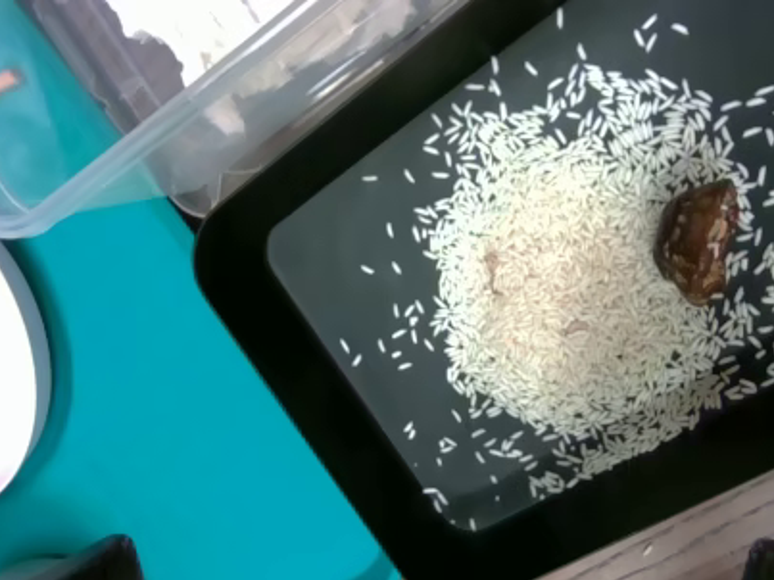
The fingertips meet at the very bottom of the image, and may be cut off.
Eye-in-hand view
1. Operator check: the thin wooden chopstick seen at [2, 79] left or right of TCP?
The thin wooden chopstick seen at [2, 79]? left.
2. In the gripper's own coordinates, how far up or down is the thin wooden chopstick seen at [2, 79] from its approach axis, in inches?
Go 2.6in up.
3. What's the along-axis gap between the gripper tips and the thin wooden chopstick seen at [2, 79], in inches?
6.4in along the approach axis.
